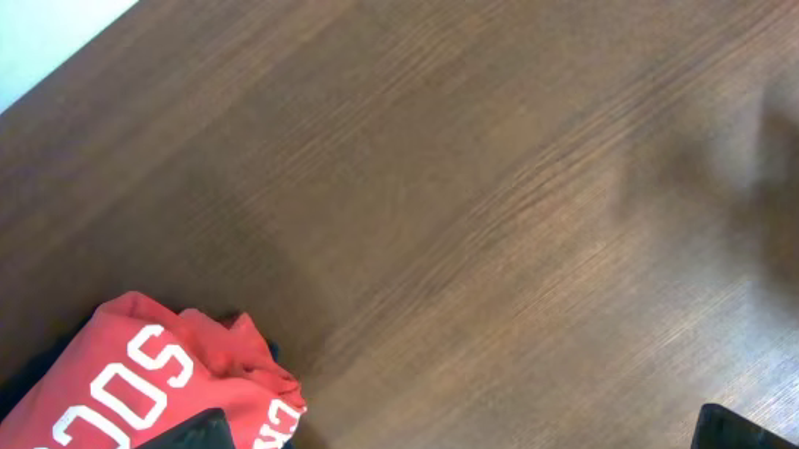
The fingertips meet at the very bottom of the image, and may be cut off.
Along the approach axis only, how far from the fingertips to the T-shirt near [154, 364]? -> 20.8 cm
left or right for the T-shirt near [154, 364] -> left
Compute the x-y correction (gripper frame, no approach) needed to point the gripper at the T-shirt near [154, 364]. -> left by 23.1 cm, then down by 14.7 cm
